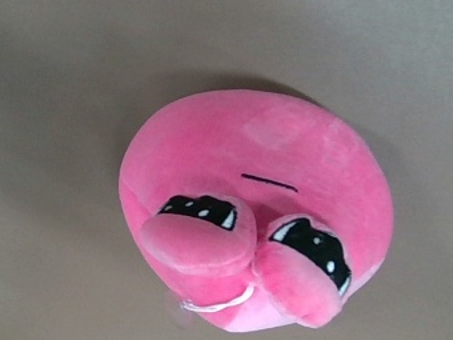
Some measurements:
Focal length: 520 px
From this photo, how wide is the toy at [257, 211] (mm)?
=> 178 mm
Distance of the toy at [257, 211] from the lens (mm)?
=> 288 mm
